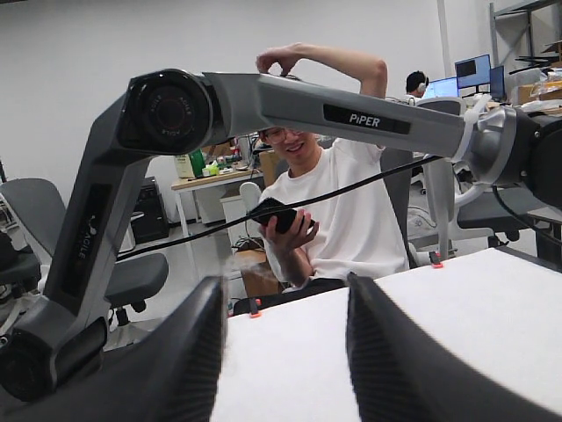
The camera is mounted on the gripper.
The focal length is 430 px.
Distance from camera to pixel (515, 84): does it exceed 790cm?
no
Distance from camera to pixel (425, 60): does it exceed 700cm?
no
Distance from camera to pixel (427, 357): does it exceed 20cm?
no
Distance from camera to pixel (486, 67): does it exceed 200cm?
yes
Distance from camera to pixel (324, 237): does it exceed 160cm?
no
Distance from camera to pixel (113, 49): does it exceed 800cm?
no
